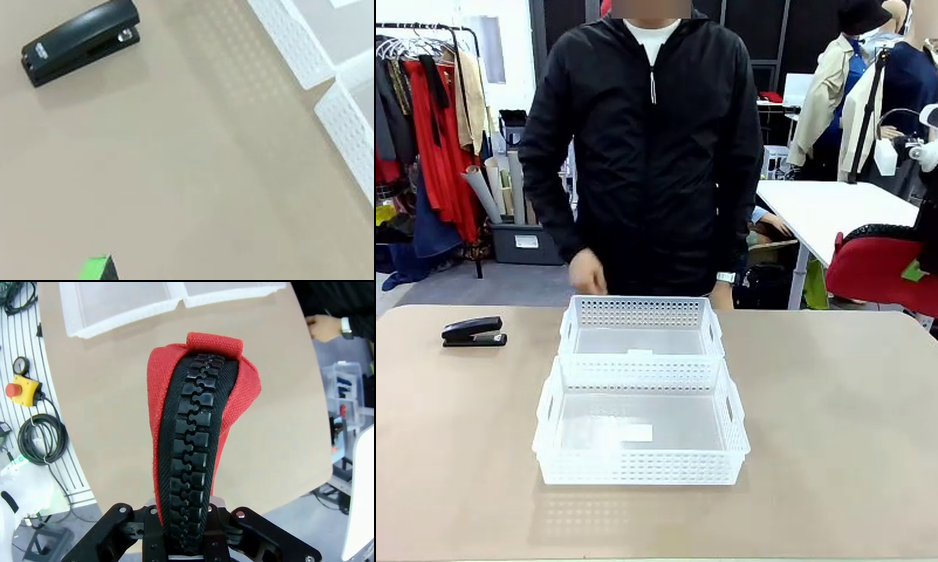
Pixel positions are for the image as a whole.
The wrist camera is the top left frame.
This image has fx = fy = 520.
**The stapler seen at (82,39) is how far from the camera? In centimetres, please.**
I'd estimate 46.0 centimetres.

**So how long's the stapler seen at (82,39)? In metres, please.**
0.117 metres or so.

